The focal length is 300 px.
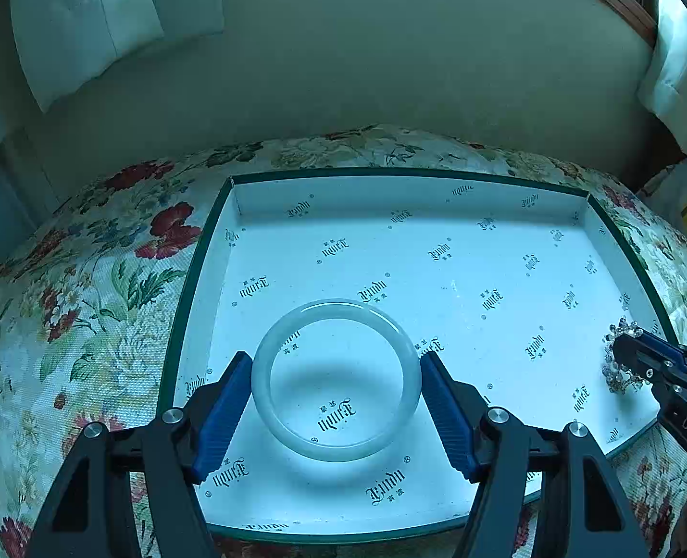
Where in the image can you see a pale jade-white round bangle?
[337, 380]

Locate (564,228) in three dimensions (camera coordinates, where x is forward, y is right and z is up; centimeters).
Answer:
(22.3, 21.1, 4.9)

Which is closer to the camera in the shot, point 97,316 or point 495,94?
point 97,316

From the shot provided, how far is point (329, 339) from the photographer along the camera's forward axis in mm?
156

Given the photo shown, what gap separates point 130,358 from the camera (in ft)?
0.470

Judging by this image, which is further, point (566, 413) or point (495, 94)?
point (495, 94)

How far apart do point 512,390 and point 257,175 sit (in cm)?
21.6

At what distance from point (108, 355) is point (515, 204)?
13.04 inches

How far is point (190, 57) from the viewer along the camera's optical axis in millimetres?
266

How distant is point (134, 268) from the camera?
188 mm

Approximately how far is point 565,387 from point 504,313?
0.064 meters

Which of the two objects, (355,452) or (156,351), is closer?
(355,452)

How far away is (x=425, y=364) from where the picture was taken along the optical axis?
0.345ft

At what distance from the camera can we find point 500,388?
0.449ft

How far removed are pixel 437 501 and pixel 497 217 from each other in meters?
0.215

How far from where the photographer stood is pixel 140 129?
0.315m

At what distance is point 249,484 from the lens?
0.107m

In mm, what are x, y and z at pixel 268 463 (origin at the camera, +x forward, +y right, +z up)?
(114, -34, -85)
